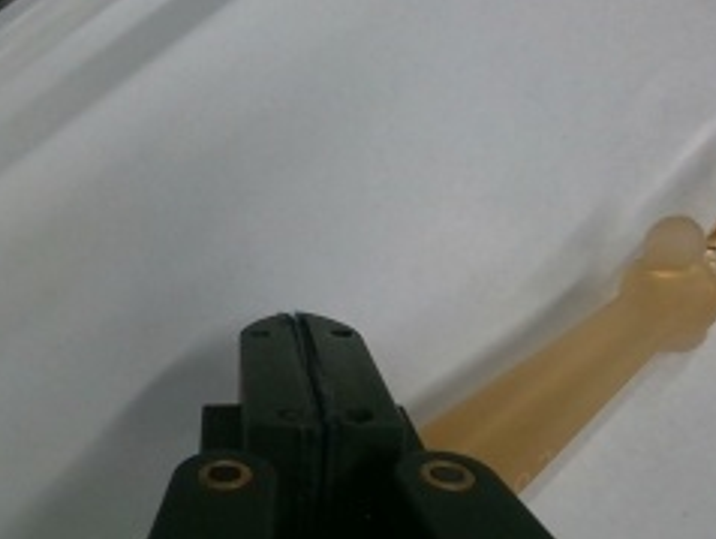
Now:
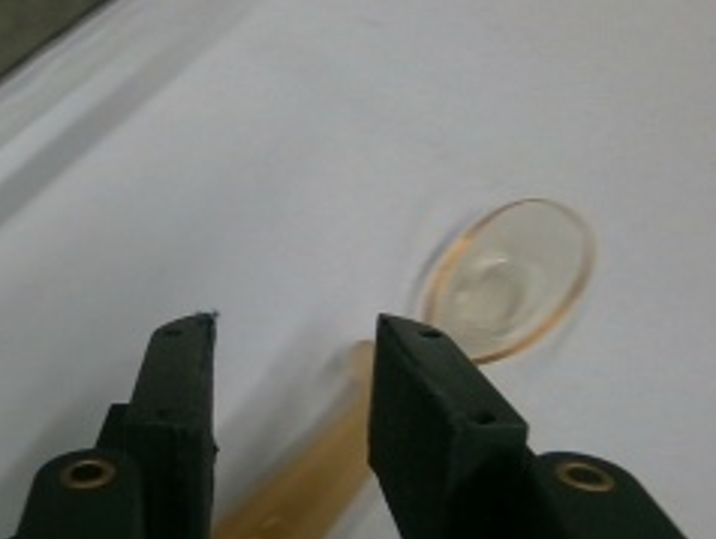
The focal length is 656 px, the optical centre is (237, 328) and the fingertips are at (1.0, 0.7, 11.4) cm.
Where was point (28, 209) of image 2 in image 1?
[221, 13]
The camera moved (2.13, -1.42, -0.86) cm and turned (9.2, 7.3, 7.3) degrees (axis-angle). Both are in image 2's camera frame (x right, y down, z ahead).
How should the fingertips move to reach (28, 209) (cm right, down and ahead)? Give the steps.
Match in image 1: (221, 13)
Lens distortion: small
Without the rotation = (221, 13) rotated by (-9.2, -7.3, -7.3) degrees = (108, 140)
Parallax in x = 108 - 28 = 80 px
Pixels from centre = 108 - 237 = -129 px
Depth = (focal length * move right - pixels from centre * move ahead) / parallax = (656 * 2.13 - (-129) * (-0.86)) / 80 = (1397.28 - 110.94) / 80 = 1286.34 / 80 = 16.1 cm
Right of the camera = (x - centre x) * depth / focal length = (28 - 237) * 16.1 / 656 = -5.1 cm
Down from the camera = (y - centre y) * depth / focal length = (209 - 328) * 16.1 / 656 = -2.9 cm
Offset = (right, down, depth) - fingertips = (-5.1, -2.9, 16.1) - (1.0, 0.7, 11.4) = (-6.1, -3.6, 4.7) cm
Between the fingers? no
